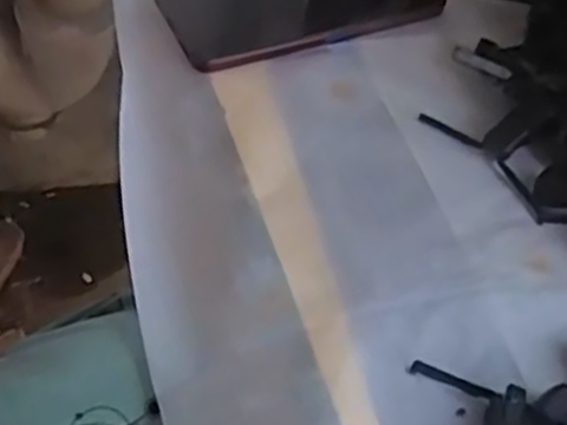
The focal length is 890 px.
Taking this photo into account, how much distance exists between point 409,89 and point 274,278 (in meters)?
0.146

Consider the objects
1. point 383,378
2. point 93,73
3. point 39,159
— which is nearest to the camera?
point 383,378

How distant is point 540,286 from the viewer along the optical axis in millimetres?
421

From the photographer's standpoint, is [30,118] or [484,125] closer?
[484,125]

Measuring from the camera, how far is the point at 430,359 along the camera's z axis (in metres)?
0.395

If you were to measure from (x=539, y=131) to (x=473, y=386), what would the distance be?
15.4 centimetres

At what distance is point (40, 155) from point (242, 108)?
506mm

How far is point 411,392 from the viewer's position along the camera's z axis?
388mm

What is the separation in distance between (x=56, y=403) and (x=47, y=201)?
57.2 centimetres

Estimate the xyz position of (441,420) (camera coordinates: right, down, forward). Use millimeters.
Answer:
(67, 88, 383)

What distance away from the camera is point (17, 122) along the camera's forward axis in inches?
29.65

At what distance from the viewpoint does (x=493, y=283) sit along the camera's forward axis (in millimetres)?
413

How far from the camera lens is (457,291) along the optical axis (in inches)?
16.18

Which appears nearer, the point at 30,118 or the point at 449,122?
the point at 449,122

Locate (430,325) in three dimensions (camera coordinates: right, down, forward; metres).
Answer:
(0.065, 0.050, 0.402)

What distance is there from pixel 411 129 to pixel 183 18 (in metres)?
0.140

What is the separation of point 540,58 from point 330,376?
244 mm

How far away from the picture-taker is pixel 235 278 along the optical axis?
0.422 metres

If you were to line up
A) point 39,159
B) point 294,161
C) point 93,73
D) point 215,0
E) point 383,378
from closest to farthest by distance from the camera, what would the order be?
point 383,378 < point 294,161 < point 215,0 < point 93,73 < point 39,159

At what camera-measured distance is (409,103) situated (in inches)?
19.25

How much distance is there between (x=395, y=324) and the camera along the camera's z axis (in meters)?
0.400

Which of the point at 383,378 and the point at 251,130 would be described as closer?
the point at 383,378

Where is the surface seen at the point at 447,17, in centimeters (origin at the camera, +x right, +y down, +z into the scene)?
(9.9, -11.8, 53.6)
